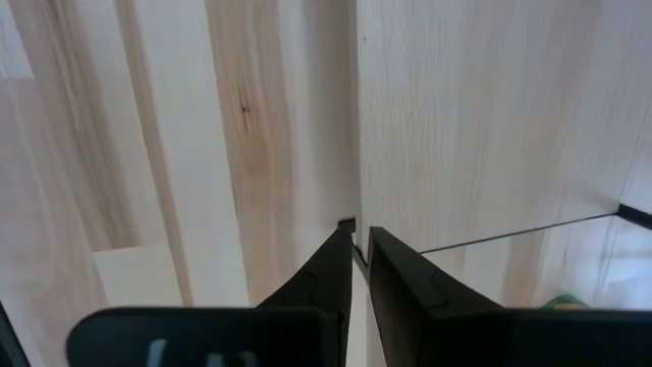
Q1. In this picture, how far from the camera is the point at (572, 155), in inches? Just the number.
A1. 10.3

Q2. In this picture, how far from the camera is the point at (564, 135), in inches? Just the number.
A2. 9.9

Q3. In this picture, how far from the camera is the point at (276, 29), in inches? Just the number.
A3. 7.2

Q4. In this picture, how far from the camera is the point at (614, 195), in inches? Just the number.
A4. 11.5

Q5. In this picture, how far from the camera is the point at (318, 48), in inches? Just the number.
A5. 7.6

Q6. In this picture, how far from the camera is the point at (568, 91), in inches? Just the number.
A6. 9.4

